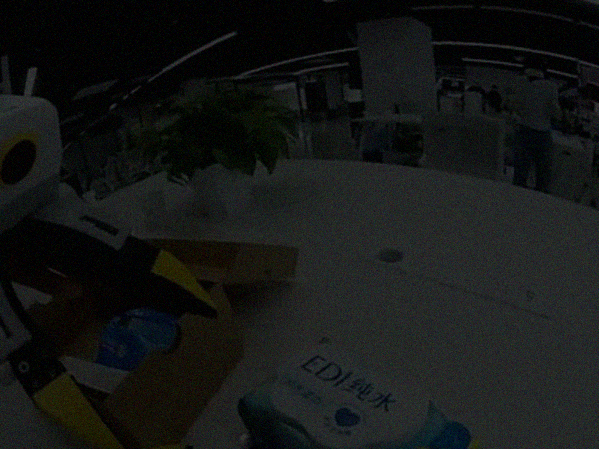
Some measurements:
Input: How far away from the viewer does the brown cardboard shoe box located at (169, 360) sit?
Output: 22.0 cm
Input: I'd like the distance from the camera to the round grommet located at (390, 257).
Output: 46.9 cm
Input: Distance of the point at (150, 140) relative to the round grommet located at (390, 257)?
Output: 59.0 cm
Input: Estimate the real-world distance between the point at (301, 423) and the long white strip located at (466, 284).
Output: 31.2 cm
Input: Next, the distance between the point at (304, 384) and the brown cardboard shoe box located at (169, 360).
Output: 11.0 cm
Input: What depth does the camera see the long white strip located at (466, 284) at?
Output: 37.8 cm
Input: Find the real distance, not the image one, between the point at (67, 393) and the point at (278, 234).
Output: 51.5 cm
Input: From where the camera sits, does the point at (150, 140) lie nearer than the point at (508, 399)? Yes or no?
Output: no
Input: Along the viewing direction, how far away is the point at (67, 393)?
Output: 9.2 cm
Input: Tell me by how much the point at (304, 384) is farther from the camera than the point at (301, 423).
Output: 3.1 cm
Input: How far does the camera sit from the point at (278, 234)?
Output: 60.2 cm
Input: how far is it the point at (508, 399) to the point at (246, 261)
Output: 28.2 cm
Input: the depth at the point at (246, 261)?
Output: 31.1 cm
